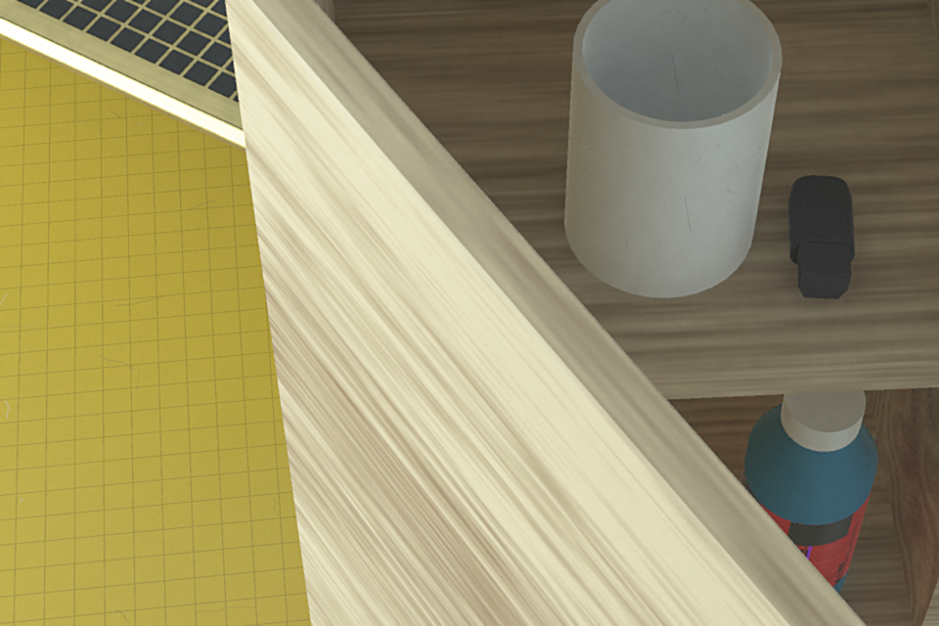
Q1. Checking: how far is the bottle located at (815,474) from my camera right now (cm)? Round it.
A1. Around 79cm.

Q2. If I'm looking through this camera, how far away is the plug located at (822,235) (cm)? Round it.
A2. Around 71cm.

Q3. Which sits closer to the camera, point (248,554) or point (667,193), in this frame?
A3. Point (667,193).

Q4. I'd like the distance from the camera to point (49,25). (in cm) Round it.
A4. Around 135cm.

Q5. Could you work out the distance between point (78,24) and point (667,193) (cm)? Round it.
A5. Around 76cm.

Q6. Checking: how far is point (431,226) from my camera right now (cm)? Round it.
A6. Around 48cm.

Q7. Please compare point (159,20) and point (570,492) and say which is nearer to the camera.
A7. Point (570,492).

